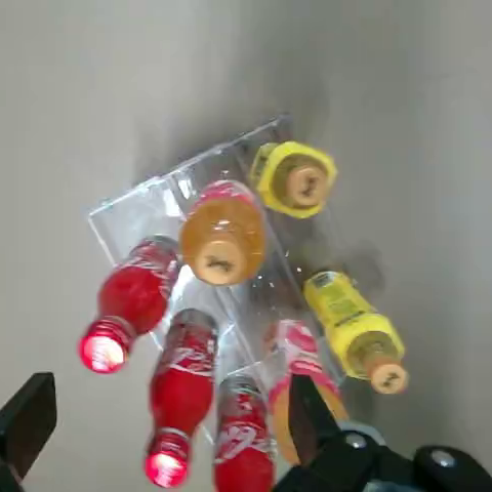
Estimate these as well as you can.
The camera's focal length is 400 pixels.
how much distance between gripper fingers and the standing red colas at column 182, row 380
0.144 m.

